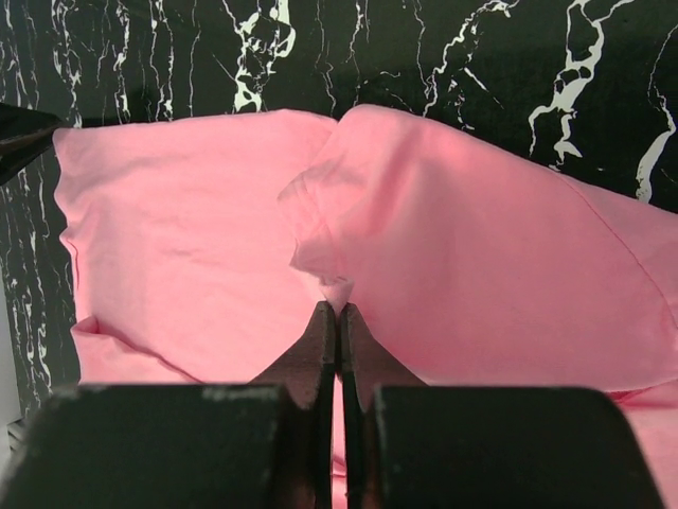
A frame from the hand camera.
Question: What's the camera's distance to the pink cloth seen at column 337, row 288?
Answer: 15.1 cm

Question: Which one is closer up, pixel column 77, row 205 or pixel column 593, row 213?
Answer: pixel column 593, row 213

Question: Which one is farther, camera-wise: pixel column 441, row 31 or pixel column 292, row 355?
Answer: pixel column 441, row 31

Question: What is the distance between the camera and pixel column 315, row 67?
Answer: 27.9 cm

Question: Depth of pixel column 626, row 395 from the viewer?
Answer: 20.7 cm

